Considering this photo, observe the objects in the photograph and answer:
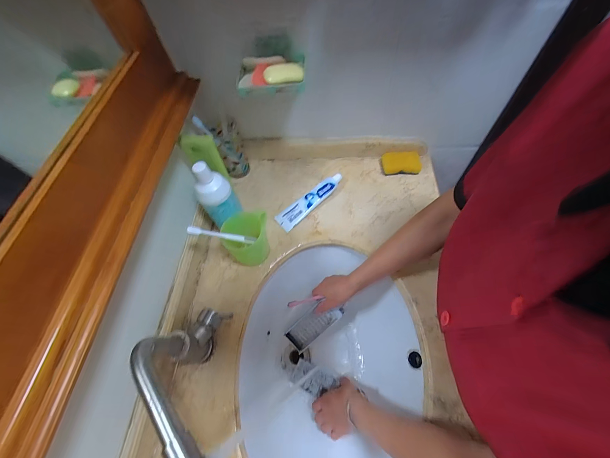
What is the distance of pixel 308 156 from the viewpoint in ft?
2.387

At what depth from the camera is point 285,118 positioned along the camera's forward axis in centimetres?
61.5

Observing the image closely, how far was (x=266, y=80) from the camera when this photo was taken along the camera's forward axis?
18.42 inches

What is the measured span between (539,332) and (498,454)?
132 mm

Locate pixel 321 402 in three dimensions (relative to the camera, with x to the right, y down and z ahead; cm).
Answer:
(3.3, 34.6, 52.4)

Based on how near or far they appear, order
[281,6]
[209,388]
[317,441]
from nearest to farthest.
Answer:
[281,6] < [209,388] < [317,441]

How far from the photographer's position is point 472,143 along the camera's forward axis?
68.7 cm

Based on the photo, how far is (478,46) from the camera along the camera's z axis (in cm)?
48.0

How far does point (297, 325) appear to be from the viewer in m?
0.639

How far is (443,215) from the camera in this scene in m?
0.412

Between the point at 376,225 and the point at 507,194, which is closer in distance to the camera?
the point at 507,194

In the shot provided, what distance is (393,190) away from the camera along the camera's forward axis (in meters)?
0.658

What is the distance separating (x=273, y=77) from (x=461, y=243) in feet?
1.323

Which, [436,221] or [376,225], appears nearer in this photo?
[436,221]

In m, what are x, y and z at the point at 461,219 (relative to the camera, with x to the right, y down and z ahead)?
(0.187, -0.011, 0.314)

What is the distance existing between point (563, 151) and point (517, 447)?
0.249m

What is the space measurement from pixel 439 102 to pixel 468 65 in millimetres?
88

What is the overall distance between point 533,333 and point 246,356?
0.542m

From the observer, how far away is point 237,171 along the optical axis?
0.711 metres

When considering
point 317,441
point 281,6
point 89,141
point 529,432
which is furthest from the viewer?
point 317,441

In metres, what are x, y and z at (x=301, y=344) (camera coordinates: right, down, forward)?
(-0.007, 0.279, 0.635)

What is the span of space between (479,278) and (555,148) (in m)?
0.135

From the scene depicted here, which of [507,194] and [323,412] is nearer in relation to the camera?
[507,194]
